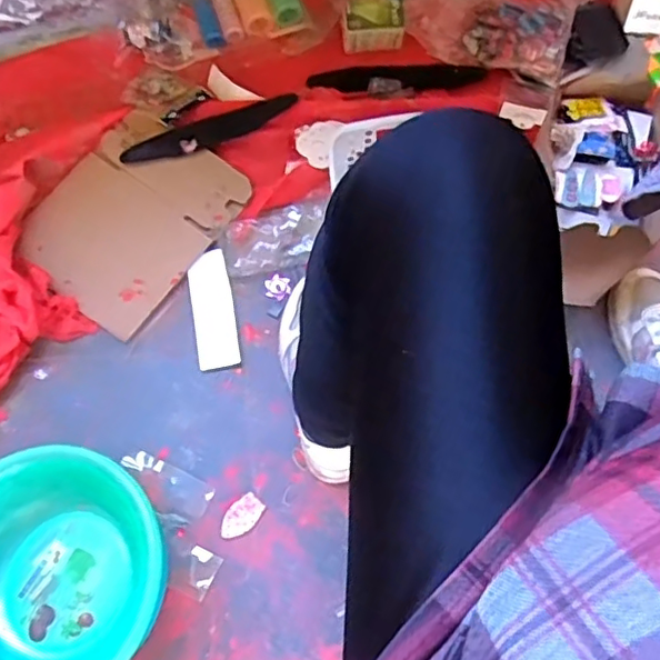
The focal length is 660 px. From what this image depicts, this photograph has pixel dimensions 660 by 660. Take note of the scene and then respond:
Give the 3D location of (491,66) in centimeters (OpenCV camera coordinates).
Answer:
(22.5, -36.7, 91.6)

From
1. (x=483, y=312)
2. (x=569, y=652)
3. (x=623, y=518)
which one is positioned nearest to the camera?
(x=569, y=652)

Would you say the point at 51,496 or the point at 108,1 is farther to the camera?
the point at 108,1

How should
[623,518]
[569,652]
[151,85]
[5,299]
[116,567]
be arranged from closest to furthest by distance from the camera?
1. [569,652]
2. [623,518]
3. [116,567]
4. [5,299]
5. [151,85]

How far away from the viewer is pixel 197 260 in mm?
826

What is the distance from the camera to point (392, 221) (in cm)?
36.1

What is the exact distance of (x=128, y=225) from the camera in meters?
0.839

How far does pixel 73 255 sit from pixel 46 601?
0.402 meters

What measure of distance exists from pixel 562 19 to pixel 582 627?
94.0cm

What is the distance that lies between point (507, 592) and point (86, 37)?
98.9 cm

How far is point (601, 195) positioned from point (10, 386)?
0.697 m

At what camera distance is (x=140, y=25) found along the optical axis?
0.895m

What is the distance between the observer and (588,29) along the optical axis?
0.930 metres

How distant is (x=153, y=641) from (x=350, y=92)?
71.8cm

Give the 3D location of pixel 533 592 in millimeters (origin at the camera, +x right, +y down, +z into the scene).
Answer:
(61, 78, 197)

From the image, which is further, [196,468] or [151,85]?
[151,85]

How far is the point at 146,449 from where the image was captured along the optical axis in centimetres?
76.7

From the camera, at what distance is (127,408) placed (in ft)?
2.551

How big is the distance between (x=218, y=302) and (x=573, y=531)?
647 millimetres

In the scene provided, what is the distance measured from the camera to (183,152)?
86.2cm

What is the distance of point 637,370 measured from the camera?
0.353 meters

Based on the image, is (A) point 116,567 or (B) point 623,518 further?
(A) point 116,567

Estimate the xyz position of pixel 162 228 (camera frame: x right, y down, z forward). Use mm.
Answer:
(-214, -130, 841)
